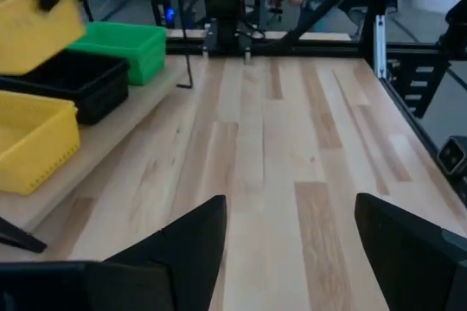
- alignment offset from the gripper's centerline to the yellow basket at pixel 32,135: left by 25.4 cm and down by 2.1 cm
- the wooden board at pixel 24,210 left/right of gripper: left
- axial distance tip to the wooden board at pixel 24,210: 16.2 cm
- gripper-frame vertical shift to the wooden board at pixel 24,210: down by 9.8 cm
